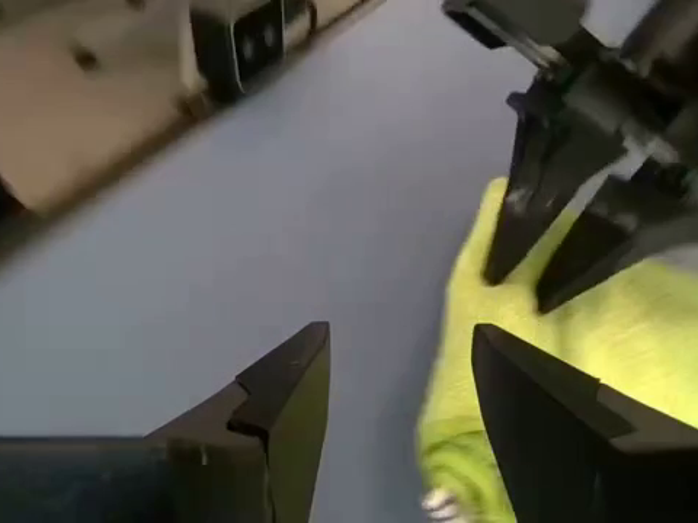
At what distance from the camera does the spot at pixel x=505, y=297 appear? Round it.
From the lens, the spot at pixel x=505, y=297 is about 21 cm away.
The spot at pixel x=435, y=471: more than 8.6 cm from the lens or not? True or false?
True.
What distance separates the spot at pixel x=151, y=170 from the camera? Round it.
The estimated depth of the spot at pixel x=151, y=170 from the camera is 26 cm.
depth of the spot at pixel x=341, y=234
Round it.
The distance from the camera to the spot at pixel x=341, y=234 is 26 cm.
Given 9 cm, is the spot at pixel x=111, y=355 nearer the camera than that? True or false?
False.
